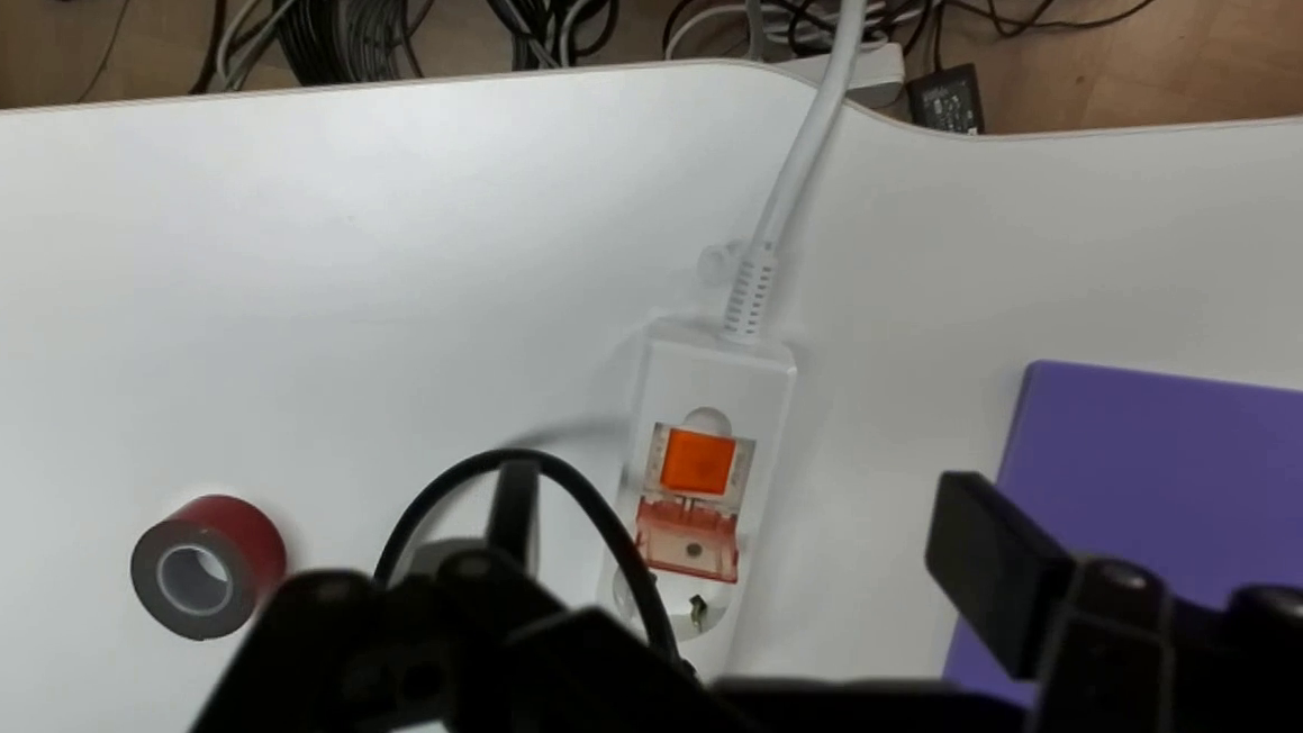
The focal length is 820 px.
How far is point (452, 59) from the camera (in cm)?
99.0
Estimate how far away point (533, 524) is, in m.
0.138
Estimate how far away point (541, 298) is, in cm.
29.5
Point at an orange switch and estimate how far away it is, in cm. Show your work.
Location: (700, 453)
Edges: (664, 457), (729, 470)
Size in pixels = √((729 − 664)² + (470 − 457)²) = 66 px
Physical size ≈ 2.2 cm
Distance = focal length × physical size / size in pixels = 820 × 2.2 / 66 = 27.3 cm
